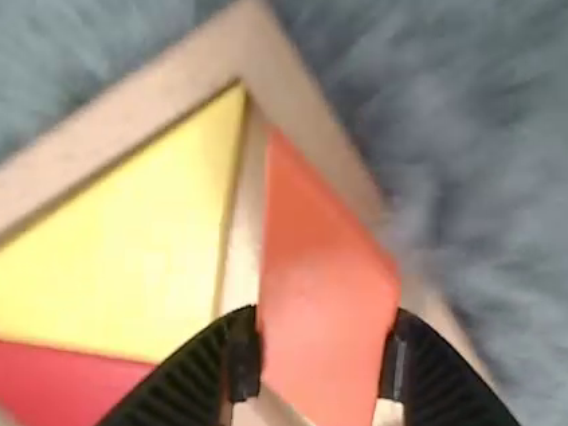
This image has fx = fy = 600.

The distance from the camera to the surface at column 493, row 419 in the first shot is 9 centimeters.
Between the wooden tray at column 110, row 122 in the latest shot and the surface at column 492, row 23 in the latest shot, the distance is 8 centimeters.
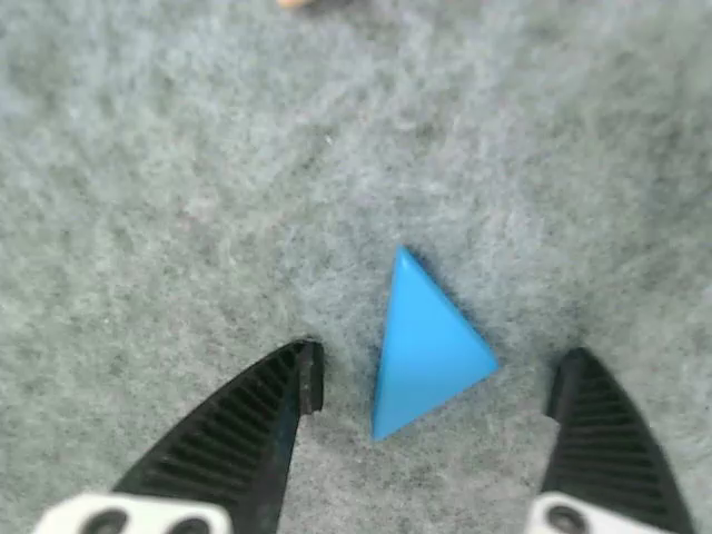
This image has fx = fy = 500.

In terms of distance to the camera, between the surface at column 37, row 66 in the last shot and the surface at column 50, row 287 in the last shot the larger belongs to the surface at column 50, row 287 in the last shot.
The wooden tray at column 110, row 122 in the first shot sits 12 centimeters from the camera.
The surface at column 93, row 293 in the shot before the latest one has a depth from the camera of 14 centimeters.
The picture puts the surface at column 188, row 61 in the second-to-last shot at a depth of 11 centimeters.
